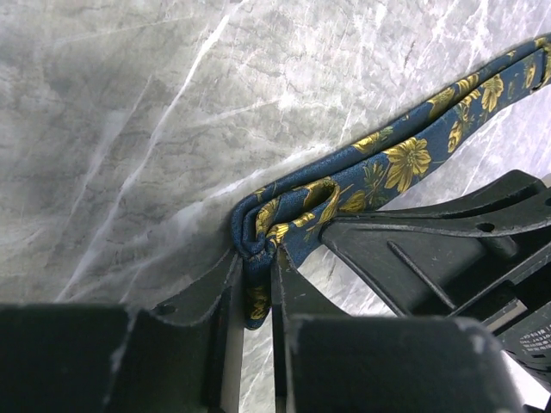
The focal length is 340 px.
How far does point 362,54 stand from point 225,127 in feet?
0.292

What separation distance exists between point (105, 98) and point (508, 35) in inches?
13.36

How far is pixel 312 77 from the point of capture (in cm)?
15.2

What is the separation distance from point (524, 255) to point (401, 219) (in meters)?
0.059

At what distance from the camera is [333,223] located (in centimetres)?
17.3

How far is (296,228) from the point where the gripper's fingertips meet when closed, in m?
0.018

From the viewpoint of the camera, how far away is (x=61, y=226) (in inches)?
4.01

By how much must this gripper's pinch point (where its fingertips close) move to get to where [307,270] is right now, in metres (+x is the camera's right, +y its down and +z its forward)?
(0.025, 0.018, 0.047)

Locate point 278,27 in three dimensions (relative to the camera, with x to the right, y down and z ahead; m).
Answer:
(0.002, -0.071, 0.132)

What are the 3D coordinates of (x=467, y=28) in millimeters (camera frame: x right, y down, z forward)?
(138, -129, 238)

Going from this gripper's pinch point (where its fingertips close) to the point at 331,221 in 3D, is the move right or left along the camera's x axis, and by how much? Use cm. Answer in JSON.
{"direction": "right", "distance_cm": 3.6}

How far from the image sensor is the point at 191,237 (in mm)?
135

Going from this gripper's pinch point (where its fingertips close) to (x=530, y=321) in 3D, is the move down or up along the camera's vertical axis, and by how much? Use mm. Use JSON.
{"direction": "down", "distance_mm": 37}

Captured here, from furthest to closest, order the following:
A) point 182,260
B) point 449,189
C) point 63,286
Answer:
point 449,189 → point 182,260 → point 63,286

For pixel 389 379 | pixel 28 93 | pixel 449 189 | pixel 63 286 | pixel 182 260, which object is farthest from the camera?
pixel 449 189

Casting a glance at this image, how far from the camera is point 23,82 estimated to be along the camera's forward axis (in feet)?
0.281

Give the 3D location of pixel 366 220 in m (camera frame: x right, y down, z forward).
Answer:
(0.047, 0.006, 0.173)

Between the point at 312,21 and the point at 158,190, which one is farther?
the point at 312,21

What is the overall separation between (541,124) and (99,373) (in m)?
0.607

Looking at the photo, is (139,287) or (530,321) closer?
(139,287)

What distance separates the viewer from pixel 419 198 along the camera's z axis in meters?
0.271

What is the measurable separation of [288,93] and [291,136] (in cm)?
1.9

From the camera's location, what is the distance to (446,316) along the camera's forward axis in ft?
0.547

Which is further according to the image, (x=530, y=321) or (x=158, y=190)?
(x=530, y=321)

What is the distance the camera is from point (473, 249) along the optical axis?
173mm

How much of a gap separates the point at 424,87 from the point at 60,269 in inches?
8.93

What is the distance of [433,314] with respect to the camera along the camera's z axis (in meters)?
0.173
